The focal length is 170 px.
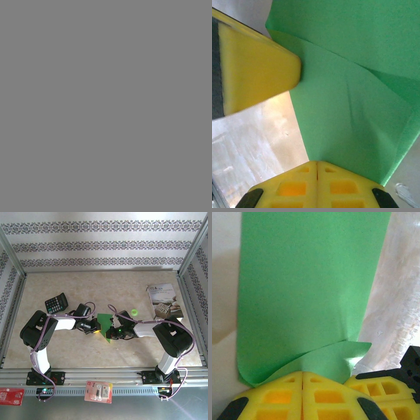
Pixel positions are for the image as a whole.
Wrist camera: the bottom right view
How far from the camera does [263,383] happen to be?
0.072 meters

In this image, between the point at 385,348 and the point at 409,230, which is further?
the point at 385,348

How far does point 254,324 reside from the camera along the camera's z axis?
61 mm

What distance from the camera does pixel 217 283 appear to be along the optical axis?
1.85 inches

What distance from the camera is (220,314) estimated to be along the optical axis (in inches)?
1.98

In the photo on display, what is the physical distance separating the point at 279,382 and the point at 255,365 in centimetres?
1.5

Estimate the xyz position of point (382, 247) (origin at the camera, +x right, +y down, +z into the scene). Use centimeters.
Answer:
(4.6, -4.7, 12.2)

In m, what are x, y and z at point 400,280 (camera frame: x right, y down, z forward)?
(0.083, -0.035, 0.176)

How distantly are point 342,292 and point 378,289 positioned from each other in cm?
5.4

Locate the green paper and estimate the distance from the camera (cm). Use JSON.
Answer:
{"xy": [308, 290], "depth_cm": 7.8}

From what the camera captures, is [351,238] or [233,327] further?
[351,238]

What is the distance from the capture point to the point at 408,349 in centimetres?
16.1

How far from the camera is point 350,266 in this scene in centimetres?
9.8

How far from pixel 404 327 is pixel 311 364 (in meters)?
0.210

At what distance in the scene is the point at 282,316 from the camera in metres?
0.071

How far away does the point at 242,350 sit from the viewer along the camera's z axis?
6.0cm

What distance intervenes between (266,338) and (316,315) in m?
0.030

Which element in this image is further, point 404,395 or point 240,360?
point 404,395
